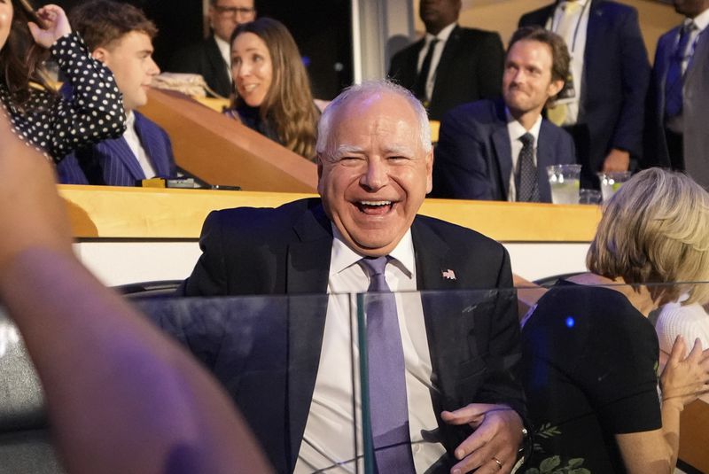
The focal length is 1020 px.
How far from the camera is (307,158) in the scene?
13.2 ft

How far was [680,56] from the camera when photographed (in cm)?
443

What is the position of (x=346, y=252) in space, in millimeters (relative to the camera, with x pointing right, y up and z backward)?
(-17, -32, -2025)

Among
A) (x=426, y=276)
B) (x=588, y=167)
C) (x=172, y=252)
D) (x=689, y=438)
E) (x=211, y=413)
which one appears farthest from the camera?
(x=588, y=167)

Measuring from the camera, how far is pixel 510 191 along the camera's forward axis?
3.80 meters

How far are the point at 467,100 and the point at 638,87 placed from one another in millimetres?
906

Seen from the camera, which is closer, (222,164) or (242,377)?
(242,377)

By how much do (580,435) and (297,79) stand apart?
2.95 metres

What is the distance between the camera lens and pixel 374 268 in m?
2.01

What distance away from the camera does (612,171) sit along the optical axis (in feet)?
14.4

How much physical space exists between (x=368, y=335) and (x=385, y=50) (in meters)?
5.82

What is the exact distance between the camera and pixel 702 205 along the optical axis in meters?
2.15

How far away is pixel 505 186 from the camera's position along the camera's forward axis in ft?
12.4

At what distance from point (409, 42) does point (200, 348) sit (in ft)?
19.8

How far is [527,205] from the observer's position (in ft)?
10.9

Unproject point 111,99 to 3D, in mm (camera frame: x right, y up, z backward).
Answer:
(-660, 373, -2775)

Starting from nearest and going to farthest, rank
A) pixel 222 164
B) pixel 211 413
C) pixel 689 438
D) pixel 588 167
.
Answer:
1. pixel 211 413
2. pixel 689 438
3. pixel 222 164
4. pixel 588 167

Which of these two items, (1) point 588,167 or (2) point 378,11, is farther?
(2) point 378,11

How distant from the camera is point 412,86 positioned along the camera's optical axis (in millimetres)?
5430

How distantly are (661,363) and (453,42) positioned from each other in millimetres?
4207

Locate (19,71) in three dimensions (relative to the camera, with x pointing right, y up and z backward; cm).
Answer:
(-88, 43, -268)

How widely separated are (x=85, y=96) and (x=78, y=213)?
0.48 m

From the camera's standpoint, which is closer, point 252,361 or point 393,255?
point 252,361
